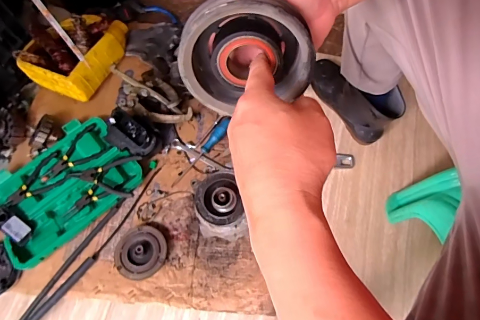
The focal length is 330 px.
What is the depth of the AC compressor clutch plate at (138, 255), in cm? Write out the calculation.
Endpoints: (141, 225), (141, 280)
Physical size ≈ 11.1 cm
Size in pixels = 280 - 225 = 55 px
Distance = focal length * physical size / size in pixels = 330 * 11.1 / 55 = 66.6 cm
